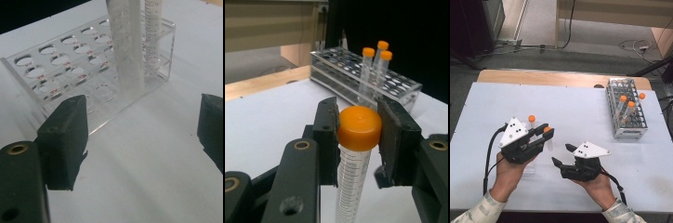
- depth at point (128, 138): 203mm
- viewer distance to point (193, 73): 255mm
- measured distance point (128, 138) to point (33, 53): 123mm
- measured distance point (113, 33) to point (175, 206): 150mm
- line length point (193, 73) to point (110, 10): 151mm
- d_depth(point (33, 53), point (110, 10)): 44mm
